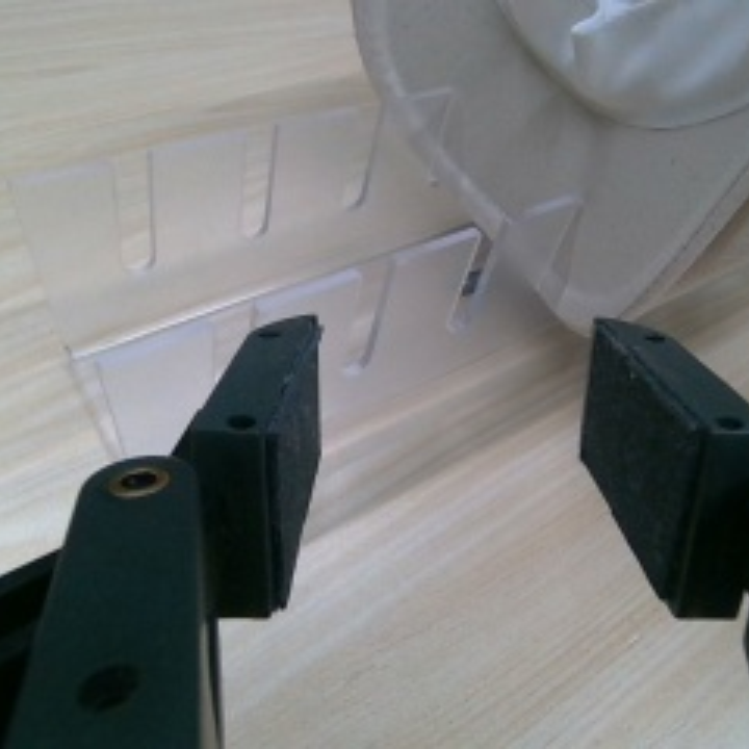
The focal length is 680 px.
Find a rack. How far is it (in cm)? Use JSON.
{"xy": [220, 282], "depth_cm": 23.2}
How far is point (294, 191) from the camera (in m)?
0.22
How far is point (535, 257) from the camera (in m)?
0.21
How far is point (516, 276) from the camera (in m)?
0.21
